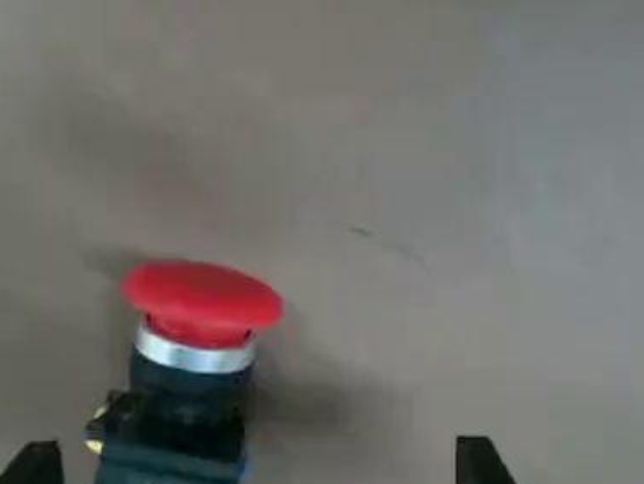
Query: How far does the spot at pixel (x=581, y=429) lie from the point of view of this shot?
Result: 18.6 cm
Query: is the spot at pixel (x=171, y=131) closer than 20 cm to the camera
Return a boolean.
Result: true
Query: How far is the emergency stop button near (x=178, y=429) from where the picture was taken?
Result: 15.1 cm
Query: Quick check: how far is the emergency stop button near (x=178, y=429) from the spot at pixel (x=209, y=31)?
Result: 9.7 cm
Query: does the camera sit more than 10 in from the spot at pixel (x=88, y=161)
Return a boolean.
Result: false
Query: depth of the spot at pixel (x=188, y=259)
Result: 17.2 cm
